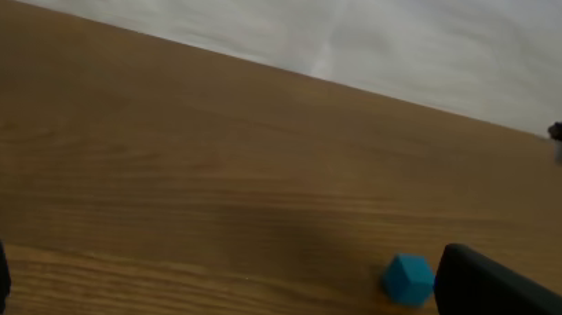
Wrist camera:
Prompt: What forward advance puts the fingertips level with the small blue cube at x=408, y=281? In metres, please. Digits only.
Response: 0.178

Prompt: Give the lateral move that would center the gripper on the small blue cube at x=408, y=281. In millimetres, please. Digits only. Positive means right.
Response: 133

